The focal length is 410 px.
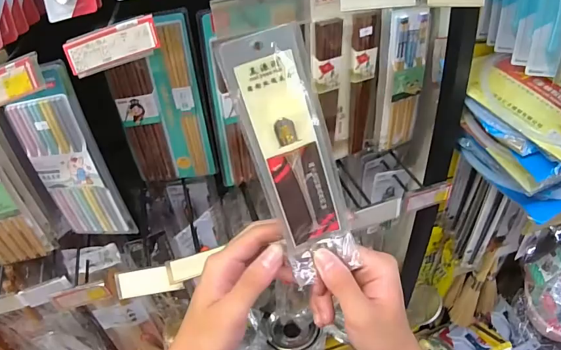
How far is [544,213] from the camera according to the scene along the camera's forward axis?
0.490 meters

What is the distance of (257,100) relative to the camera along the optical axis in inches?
10.69

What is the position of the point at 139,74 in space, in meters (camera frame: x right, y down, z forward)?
(-0.199, -0.144, 0.535)

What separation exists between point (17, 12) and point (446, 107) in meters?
0.581

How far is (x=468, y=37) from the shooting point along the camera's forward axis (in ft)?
1.603

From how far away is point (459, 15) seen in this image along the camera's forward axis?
0.479m

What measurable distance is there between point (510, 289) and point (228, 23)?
3.874 feet

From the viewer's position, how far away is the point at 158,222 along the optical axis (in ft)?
2.559

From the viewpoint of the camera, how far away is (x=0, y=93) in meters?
0.339

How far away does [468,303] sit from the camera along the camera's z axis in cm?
97.5

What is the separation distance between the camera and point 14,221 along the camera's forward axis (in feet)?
1.634

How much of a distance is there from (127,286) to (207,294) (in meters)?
0.296

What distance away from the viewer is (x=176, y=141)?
2.105ft

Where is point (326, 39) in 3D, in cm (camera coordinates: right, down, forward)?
(6.0, -17.8, 50.6)

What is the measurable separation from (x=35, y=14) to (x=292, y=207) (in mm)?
358

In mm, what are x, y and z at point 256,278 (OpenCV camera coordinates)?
(-17, 75, 289)

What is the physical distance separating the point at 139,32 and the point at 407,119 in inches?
18.14
